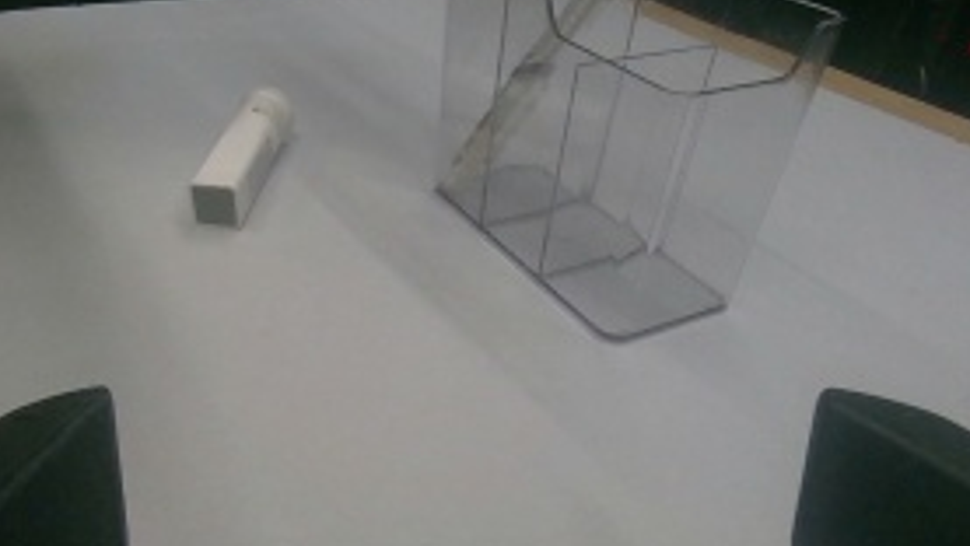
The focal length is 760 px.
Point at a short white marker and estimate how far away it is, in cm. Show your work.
Pixel: (239, 159)
Endpoints: (216, 144), (268, 173)
Apparent size = √((268 - 216)² + (173 - 144)²) = 60 px
Physical size ≈ 2.4 cm
Depth = focal length × physical size / apparent size = 760 × 2.4 / 60 = 30.4 cm
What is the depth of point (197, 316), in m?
0.265
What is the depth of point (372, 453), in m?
0.219
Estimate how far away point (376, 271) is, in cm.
29.1
